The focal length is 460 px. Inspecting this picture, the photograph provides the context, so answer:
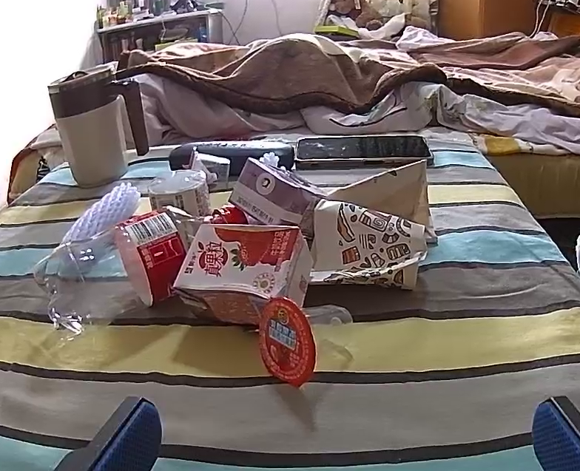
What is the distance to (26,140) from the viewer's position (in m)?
1.789

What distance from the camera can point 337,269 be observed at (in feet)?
1.032

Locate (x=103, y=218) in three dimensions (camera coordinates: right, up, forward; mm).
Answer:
(-166, 17, 379)

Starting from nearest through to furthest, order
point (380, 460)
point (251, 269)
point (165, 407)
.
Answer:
point (380, 460) → point (165, 407) → point (251, 269)

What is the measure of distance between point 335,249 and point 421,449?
0.532 feet

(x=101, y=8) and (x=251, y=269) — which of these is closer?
(x=251, y=269)

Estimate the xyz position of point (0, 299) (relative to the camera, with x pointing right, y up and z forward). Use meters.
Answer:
(-0.245, -0.048, 0.323)

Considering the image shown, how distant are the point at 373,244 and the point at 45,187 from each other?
1.451 ft

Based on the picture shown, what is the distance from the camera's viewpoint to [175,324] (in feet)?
0.941

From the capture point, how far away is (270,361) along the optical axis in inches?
9.58

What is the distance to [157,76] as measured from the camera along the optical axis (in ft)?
2.976

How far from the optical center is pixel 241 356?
25.8 centimetres

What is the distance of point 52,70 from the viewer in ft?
6.464

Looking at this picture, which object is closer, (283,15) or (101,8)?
(101,8)

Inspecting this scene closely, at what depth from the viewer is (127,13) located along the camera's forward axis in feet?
8.076

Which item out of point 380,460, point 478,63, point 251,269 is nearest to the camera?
point 380,460

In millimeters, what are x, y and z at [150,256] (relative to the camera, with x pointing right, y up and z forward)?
(-88, -12, 278)

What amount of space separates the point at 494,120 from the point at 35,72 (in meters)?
1.959

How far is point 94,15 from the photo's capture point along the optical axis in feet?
7.683

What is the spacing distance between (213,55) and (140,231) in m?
1.162

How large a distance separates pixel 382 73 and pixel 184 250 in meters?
0.905

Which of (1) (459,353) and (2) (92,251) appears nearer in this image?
(1) (459,353)

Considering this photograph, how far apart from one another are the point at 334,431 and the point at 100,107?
1.443 ft
